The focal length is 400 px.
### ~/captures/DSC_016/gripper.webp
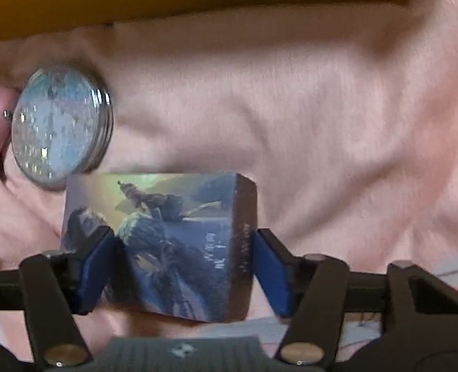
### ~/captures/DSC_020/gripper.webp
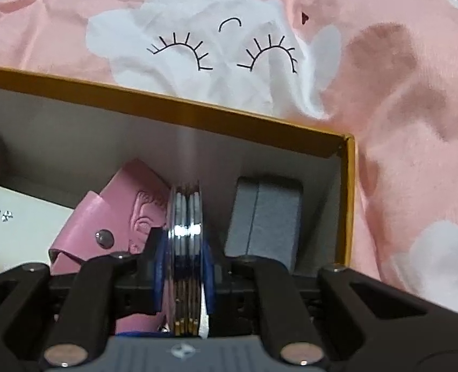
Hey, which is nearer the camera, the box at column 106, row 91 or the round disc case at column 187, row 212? The round disc case.
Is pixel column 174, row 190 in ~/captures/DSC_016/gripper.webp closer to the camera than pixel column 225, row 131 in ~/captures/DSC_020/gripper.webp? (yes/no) Yes.
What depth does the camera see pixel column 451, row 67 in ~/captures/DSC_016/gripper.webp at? 13.2 cm.
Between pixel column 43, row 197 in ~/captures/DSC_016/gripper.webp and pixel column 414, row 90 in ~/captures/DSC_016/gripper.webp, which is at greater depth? Pixel column 43, row 197 in ~/captures/DSC_016/gripper.webp.
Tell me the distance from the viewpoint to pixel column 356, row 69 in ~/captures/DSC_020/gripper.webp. 28.4 cm.
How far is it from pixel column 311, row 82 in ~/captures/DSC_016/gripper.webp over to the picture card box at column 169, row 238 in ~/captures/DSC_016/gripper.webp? 8.1 cm.
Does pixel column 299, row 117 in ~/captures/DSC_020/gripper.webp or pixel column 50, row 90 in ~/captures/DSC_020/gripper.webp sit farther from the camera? Pixel column 299, row 117 in ~/captures/DSC_020/gripper.webp.
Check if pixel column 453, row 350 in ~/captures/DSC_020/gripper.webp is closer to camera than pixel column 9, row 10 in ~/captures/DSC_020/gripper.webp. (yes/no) Yes.
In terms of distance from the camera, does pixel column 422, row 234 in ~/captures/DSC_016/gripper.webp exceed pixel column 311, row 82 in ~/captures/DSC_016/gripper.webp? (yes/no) No.
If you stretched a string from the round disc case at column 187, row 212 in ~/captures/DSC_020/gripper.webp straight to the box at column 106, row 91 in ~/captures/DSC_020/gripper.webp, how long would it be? 8.5 cm.
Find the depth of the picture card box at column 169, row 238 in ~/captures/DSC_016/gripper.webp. 13.2 cm.
